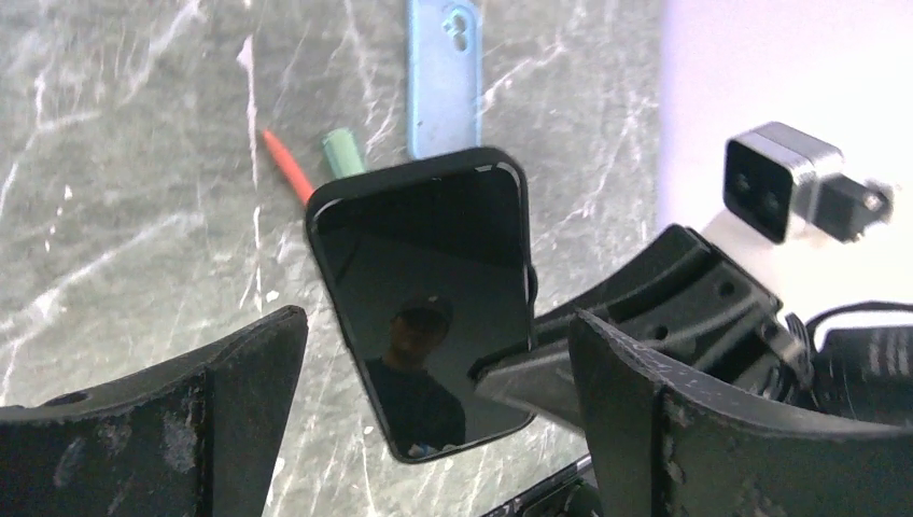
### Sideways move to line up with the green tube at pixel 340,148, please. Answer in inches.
Around 3.2 in left.

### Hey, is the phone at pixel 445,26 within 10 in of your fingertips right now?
No

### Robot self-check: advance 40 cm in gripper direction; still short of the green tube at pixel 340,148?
No

